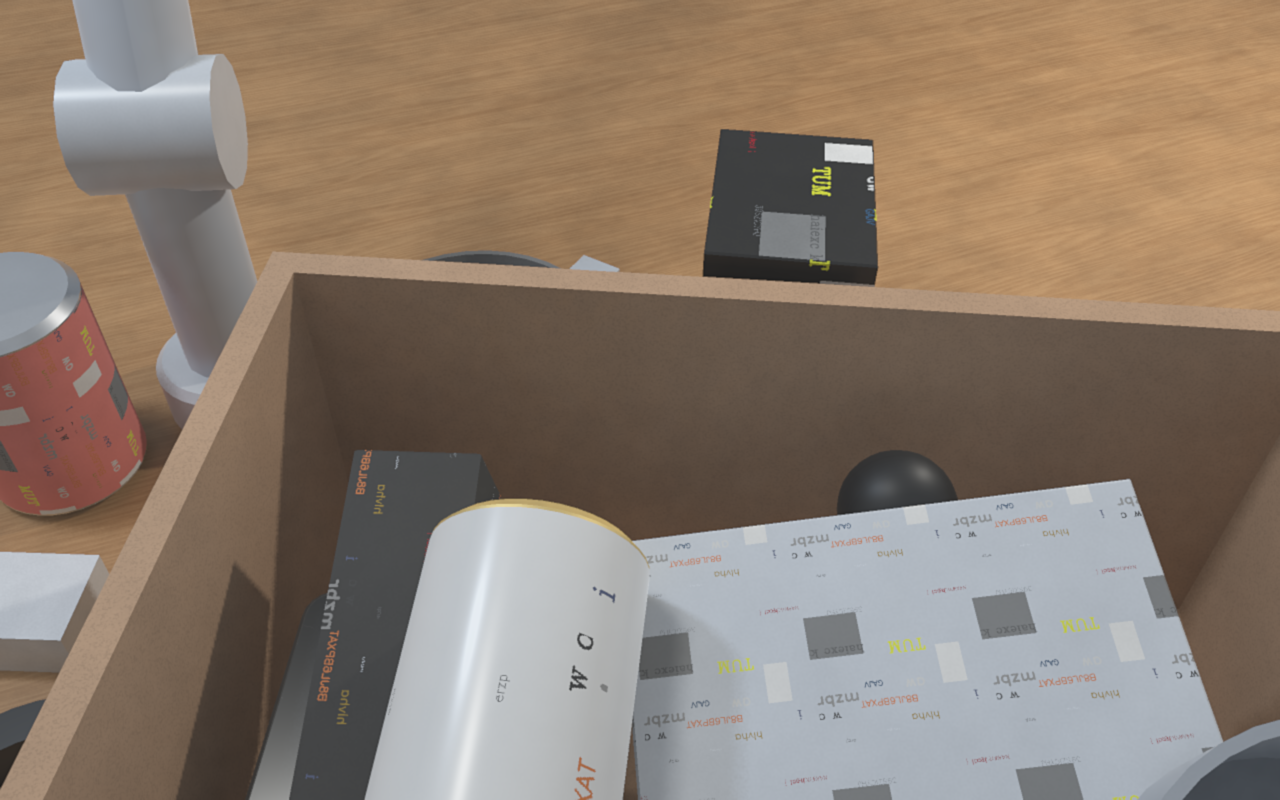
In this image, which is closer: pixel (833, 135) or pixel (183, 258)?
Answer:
pixel (183, 258)
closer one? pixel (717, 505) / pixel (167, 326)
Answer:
pixel (717, 505)
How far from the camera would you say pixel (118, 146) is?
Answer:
481 mm
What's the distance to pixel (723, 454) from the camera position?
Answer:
480 mm
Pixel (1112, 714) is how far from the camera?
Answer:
324 mm
